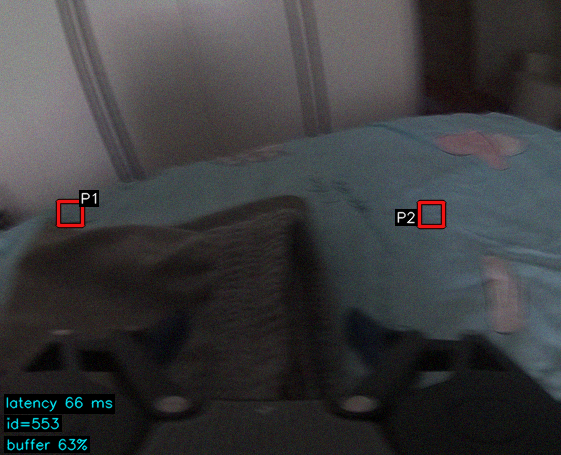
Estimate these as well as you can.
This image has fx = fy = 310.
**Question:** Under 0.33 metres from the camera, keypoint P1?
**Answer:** No

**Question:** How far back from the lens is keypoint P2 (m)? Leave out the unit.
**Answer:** 0.30

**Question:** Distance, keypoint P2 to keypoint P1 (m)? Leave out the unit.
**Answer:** 0.57

